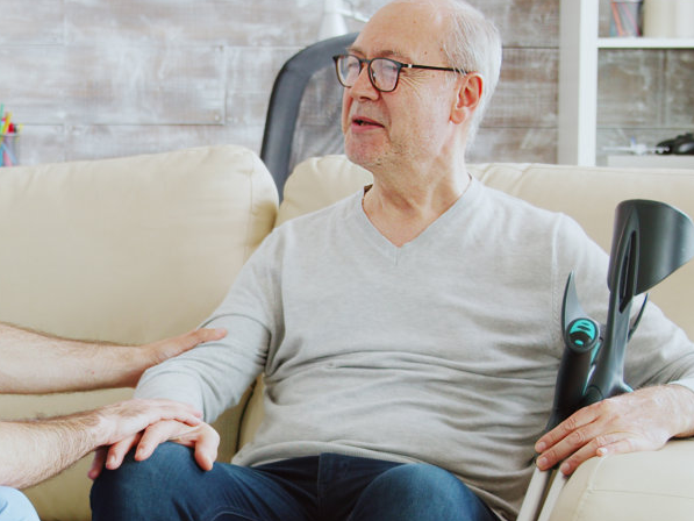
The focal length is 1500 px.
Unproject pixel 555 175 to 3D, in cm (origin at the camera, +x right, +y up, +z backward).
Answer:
(30, 12, -222)

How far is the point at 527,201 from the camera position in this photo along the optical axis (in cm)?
218

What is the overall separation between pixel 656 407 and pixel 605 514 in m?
0.25

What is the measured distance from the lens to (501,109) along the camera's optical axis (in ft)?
13.6

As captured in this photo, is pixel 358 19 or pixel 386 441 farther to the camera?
pixel 358 19

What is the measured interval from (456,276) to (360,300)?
5.1 inches

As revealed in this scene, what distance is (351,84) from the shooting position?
2090 millimetres

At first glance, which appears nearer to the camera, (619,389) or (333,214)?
(619,389)

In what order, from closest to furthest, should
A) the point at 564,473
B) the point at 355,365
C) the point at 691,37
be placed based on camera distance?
the point at 564,473 < the point at 355,365 < the point at 691,37

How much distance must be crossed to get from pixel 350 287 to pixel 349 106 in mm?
258

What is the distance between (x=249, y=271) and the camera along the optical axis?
2.10 metres

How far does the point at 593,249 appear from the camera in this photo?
2018 millimetres

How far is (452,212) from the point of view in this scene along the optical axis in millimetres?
2050

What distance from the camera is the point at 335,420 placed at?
1.92 m

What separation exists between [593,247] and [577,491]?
528 mm

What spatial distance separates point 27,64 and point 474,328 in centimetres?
236

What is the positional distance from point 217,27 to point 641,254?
2.60 meters

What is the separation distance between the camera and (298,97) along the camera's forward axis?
3.44 m

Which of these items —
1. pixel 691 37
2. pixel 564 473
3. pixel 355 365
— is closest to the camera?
pixel 564 473

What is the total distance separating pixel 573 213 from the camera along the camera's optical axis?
7.07ft

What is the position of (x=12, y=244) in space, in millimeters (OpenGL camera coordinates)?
(-495, 24, -2182)

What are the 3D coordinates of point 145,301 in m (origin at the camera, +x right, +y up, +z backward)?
(-0.29, -0.06, -2.15)

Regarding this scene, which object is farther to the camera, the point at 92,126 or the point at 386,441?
the point at 92,126
